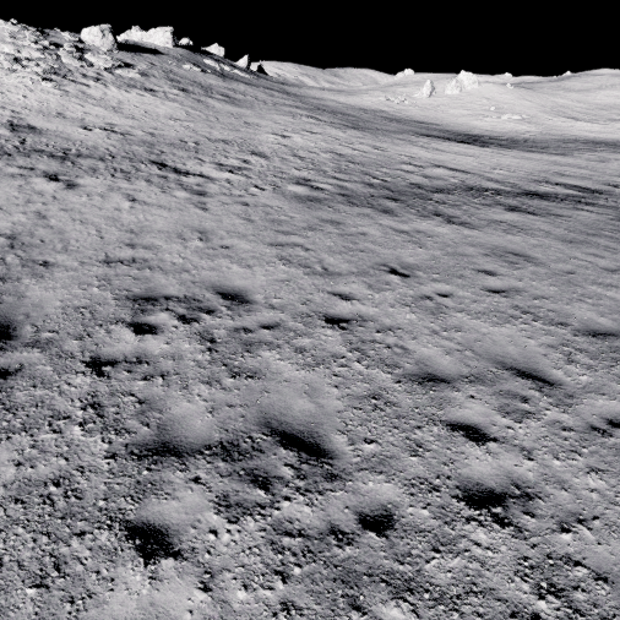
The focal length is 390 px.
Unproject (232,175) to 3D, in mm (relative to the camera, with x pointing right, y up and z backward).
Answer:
(-3332, 5782, -17338)

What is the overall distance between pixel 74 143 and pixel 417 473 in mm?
22587

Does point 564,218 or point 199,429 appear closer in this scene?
point 199,429

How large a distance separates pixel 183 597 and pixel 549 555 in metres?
3.66

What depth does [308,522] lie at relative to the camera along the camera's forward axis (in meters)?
4.17

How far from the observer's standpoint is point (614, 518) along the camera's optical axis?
14.0 ft

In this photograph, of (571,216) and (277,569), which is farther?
(571,216)

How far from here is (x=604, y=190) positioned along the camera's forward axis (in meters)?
19.0

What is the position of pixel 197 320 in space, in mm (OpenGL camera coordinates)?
(-2123, -214, -7579)

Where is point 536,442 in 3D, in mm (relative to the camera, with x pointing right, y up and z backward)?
(3099, -1825, -5184)

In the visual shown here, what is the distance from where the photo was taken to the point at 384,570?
3766 millimetres

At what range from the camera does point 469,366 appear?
6581 millimetres

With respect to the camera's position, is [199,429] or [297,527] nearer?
[297,527]

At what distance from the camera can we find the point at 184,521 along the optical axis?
13.7 ft

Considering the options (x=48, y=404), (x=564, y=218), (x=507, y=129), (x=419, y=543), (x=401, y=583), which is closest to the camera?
(x=401, y=583)

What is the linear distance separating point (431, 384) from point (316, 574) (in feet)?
11.1

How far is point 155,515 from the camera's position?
13.8 feet

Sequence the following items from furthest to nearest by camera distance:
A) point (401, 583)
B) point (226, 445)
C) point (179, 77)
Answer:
point (179, 77) → point (226, 445) → point (401, 583)

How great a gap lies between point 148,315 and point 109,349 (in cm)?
115

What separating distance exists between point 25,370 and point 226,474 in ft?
12.5

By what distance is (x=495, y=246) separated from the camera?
1155cm

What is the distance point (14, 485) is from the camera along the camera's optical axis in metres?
4.48

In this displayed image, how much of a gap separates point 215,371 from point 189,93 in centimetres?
3693
